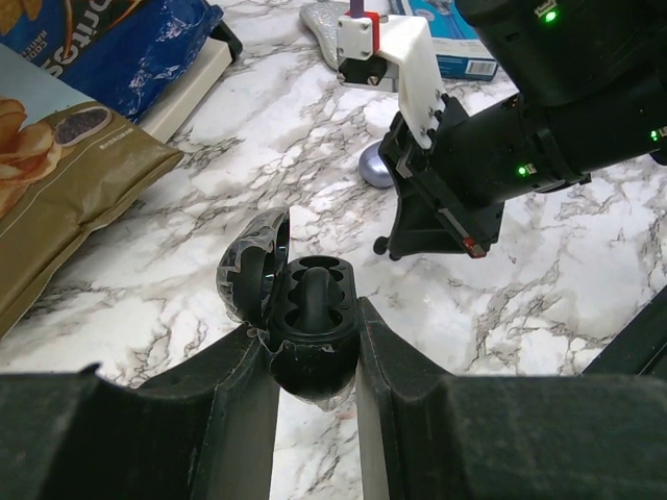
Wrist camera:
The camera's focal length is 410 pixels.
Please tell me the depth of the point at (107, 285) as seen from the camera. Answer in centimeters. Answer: 33.4 cm
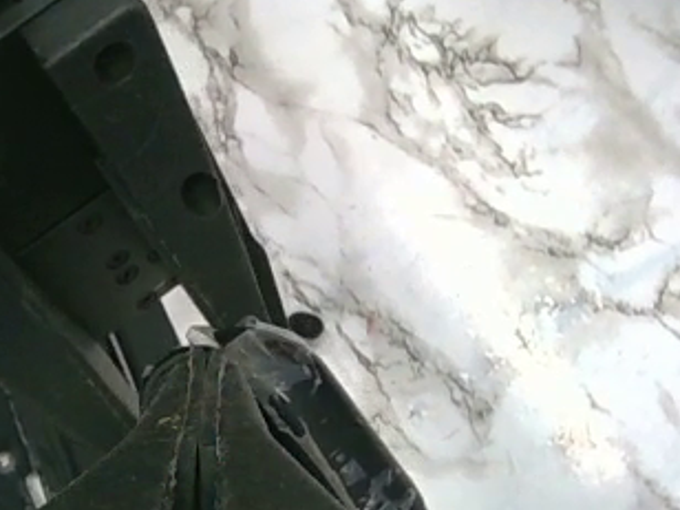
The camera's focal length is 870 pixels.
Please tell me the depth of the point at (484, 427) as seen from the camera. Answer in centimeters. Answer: 39.9 cm
